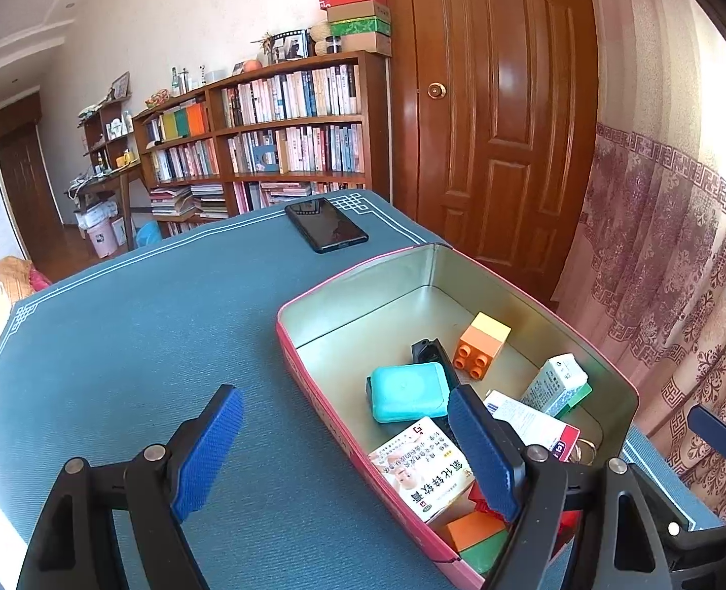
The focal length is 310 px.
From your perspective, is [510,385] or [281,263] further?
[281,263]

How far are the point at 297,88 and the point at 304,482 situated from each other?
1348 millimetres

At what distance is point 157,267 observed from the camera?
0.39 meters

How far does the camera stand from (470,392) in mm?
100

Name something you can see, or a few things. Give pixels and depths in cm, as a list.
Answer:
- teal case (407, 391): 18.4 cm
- bookshelf (288, 135): 121.0 cm
- black phone (326, 224): 44.4 cm
- orange-yellow block (481, 340): 22.5 cm
- wooden door (491, 109): 98.4 cm
- pink-rimmed metal tin (349, 272): 25.5 cm

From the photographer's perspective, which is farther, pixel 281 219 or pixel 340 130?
pixel 340 130

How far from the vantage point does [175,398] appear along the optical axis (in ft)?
0.73

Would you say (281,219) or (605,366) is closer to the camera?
(605,366)

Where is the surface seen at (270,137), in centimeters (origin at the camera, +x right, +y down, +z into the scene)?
(-40.6, -72.2, 124.5)

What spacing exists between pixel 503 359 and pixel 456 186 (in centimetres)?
114.0

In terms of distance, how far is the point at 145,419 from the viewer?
0.20m

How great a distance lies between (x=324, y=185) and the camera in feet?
4.24

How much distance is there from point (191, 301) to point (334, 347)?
7.56 inches

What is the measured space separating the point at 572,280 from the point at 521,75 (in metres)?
0.83

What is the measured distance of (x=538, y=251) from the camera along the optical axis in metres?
1.23

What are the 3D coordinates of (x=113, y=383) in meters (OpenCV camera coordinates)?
(-0.248, 0.087, 0.228)

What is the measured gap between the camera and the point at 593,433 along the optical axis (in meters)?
0.18

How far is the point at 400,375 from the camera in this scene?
19.2 centimetres
